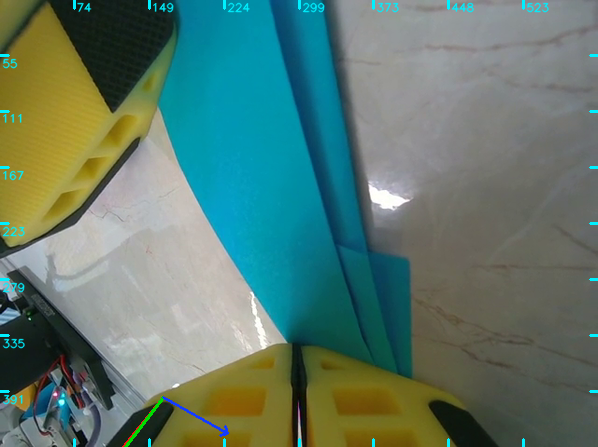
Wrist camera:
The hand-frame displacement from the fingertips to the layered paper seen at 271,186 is 0.01 metres left, 0.05 metres up and 0.00 metres back.
